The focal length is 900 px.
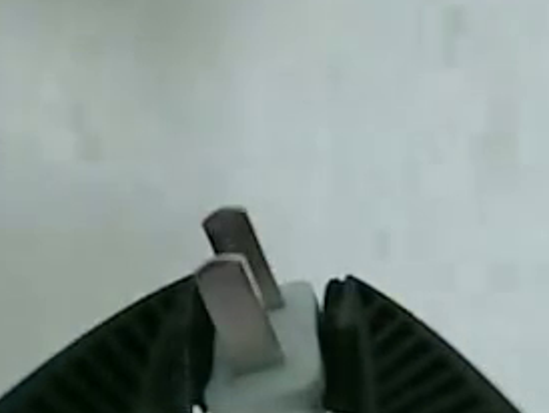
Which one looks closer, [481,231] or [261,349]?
[261,349]

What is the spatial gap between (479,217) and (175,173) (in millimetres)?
57

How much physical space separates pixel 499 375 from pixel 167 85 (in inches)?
3.59

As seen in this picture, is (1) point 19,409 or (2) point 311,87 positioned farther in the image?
(2) point 311,87

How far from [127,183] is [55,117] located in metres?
0.018

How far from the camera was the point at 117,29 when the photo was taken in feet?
0.499

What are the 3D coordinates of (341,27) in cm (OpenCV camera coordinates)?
(1.1, -3.0, 14.9)

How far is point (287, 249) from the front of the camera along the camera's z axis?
6.84 inches

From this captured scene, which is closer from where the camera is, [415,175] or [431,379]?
[431,379]

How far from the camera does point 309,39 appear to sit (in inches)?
5.92

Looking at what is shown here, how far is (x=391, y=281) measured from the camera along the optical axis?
176 millimetres

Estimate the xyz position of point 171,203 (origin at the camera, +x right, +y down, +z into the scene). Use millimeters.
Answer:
(-19, -1, 170)

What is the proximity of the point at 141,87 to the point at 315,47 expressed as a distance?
3.1cm

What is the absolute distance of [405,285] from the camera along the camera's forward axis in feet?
0.578

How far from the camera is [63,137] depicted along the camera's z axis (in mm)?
164

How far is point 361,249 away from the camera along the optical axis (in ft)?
0.566

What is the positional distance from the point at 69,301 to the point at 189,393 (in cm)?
7.2

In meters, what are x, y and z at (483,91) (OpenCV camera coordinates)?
(0.036, -0.020, 0.153)

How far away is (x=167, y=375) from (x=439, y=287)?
77 mm

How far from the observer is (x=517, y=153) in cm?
15.9

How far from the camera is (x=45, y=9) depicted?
5.96 inches
